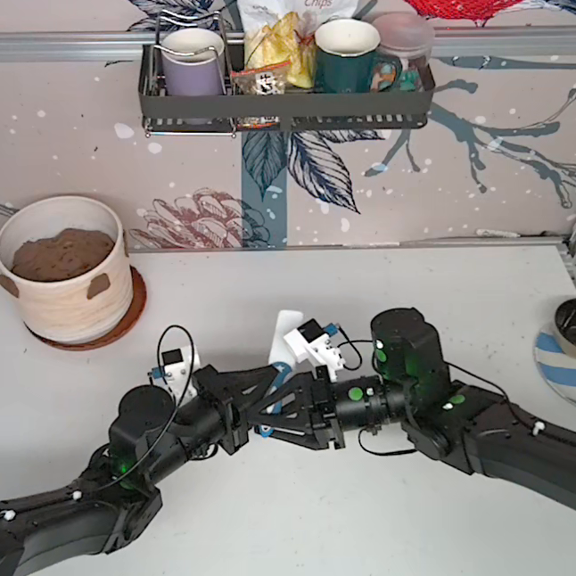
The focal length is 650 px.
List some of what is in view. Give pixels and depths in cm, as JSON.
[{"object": "cream ceramic flower pot", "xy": [64, 262], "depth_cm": 106.8}, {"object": "small snack packet", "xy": [259, 81], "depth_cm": 86.0}, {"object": "green mug", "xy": [347, 50], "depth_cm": 81.0}, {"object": "purple mug", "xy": [193, 60], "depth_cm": 81.8}, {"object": "pink lidded glass jar", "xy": [406, 36], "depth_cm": 86.2}, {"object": "terracotta pot saucer", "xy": [139, 291], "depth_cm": 114.5}]
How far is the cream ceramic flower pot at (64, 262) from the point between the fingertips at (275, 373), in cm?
45.1
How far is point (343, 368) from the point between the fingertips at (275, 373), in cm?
9.0
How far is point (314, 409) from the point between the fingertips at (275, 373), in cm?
11.1
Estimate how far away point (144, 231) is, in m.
1.250
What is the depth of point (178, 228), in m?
1.251
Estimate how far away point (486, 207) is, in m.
1.254
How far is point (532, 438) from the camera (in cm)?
57.4
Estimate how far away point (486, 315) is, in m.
1.128
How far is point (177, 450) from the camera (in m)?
0.718
